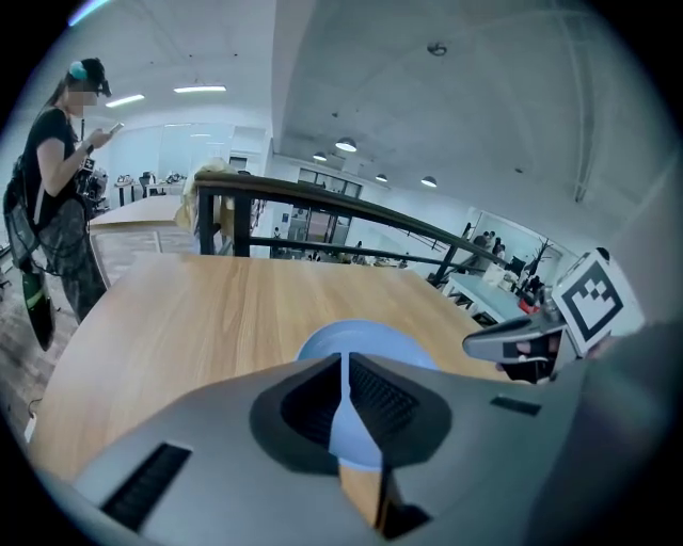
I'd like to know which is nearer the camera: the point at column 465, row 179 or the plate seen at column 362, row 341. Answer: The plate seen at column 362, row 341
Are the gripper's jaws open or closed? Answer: Closed on a utensil
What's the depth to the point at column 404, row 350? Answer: Approximately 0.295 m
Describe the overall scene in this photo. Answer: A gripper holds a light blue utensil over a wooden table with a blue plate on it, and a second gripper with a black-and-white square marker is at the right. On the left, a person in dark clothes and a cap stands looking at a phone. Behind the table are a dark railing and a large indoor space with desks, ceiling lights and more people in the distance.
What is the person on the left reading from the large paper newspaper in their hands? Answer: The person on the left is holding a phone, not a newspaper.
